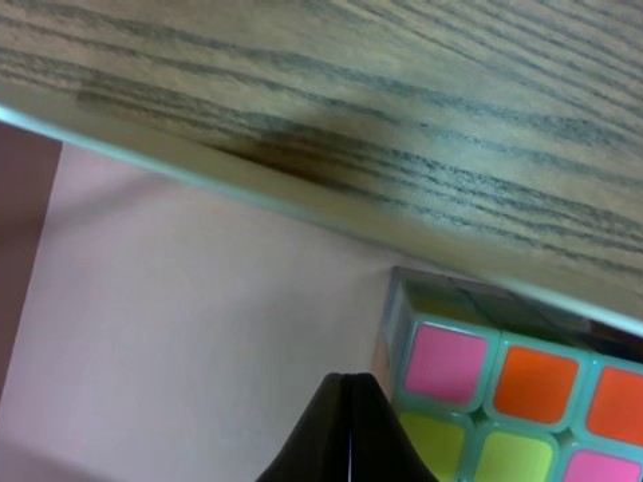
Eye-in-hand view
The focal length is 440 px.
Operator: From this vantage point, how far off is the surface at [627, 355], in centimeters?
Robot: roughly 9.3 cm
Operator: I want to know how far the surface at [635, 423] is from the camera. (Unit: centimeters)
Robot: roughly 8.9 cm
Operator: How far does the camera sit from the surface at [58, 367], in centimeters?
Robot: roughly 16.2 cm
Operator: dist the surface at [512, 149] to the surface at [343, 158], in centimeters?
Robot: roughly 5.5 cm
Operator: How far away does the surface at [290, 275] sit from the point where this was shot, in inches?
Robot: roughly 5.9 in
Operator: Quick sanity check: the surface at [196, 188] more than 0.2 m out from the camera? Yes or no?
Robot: no
